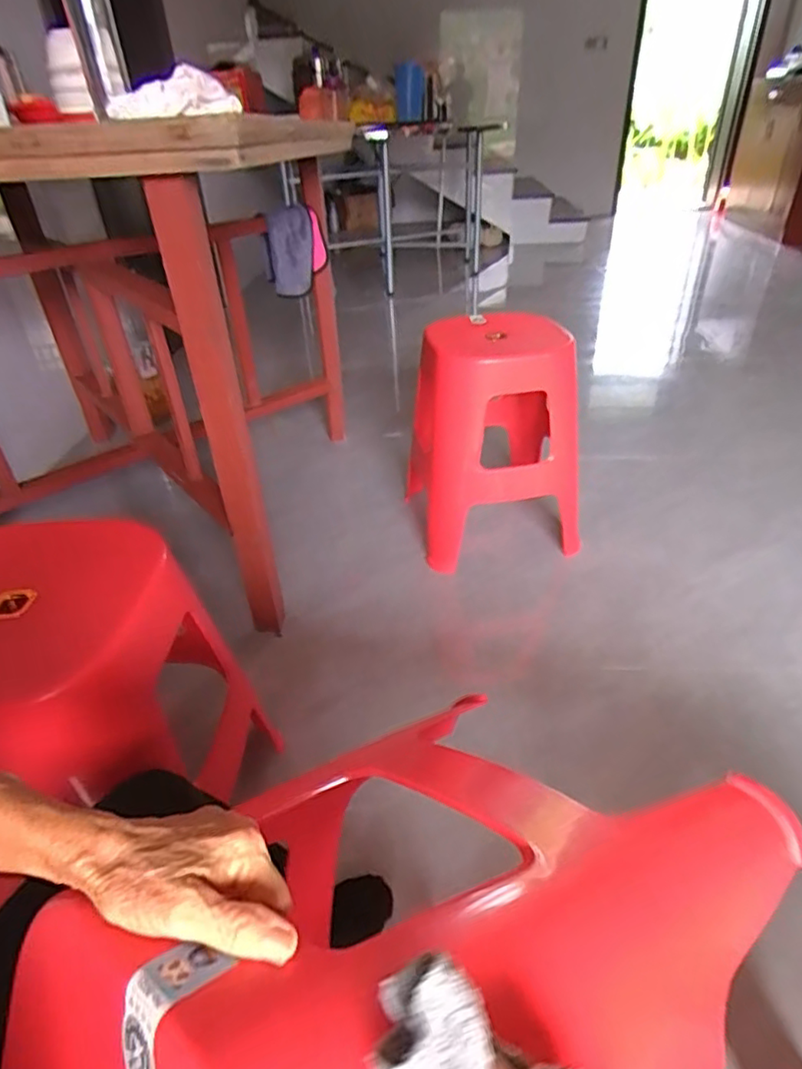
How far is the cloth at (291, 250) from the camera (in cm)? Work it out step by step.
Endpoints: (290, 205), (303, 296)
Actual size ≈ 23.7 cm
Size in the image = sqrt((303 - 290)^2 + (296 - 205)^2) = 92 px
Focal length ≈ 600 px
Depth = focal length * actual size / size in the image = 600 * 23.7 / 92 = 154.6 cm
